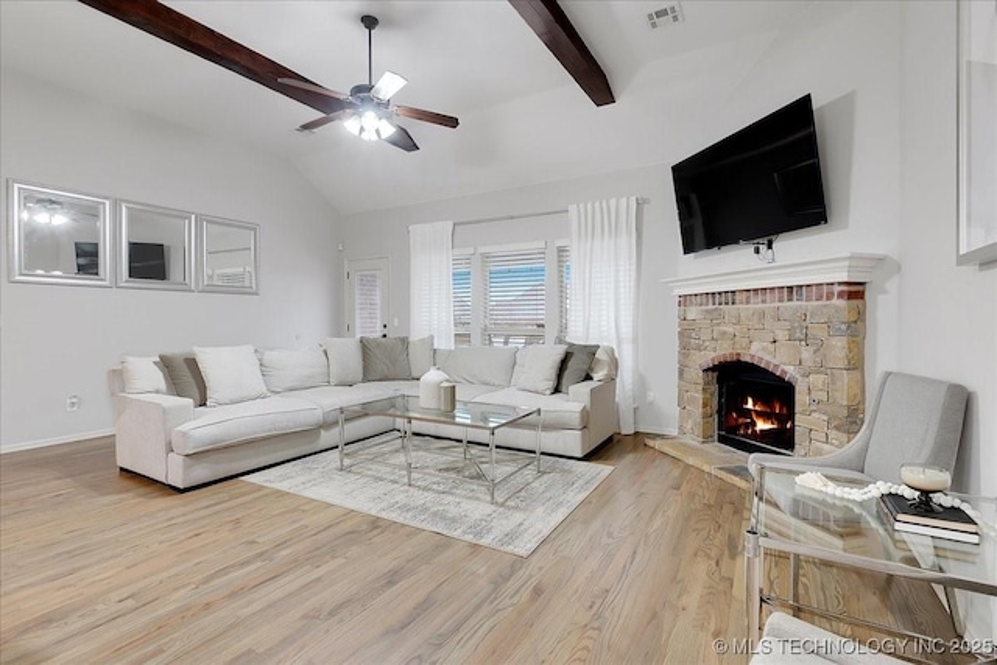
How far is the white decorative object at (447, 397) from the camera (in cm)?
342.6
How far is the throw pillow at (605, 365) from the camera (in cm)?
437.9
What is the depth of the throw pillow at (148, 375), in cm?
348.8
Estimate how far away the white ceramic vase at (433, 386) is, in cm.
349.0
